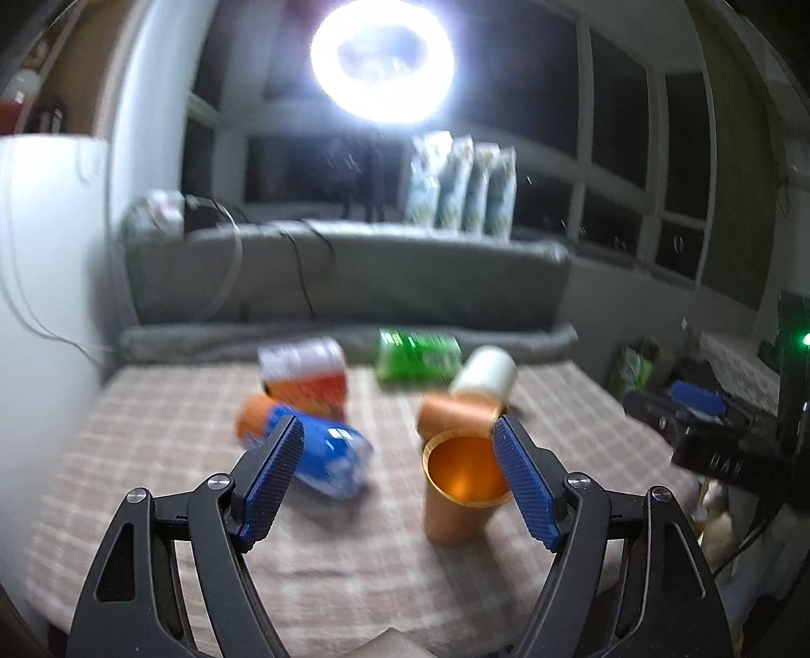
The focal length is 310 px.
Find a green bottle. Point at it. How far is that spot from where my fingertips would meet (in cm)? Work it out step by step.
Where the fingertips would meet: pixel (398, 418), depth ≈ 13.1 cm
Green bottle: pixel (406, 355), depth ≈ 43.3 cm
Forward = object depth - fingertip depth = 43.3 - 13.1 = 30.2 cm
Right of the fingertips ≈ 1.0 cm
Down from the fingertips ≈ -1.0 cm
Distance = √(forward² + right² + down²) = √(30.2² + 1.0² + (-1.0)²) = 30.2 cm
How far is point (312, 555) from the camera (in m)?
0.201
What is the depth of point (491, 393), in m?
0.339
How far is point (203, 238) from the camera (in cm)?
40.6
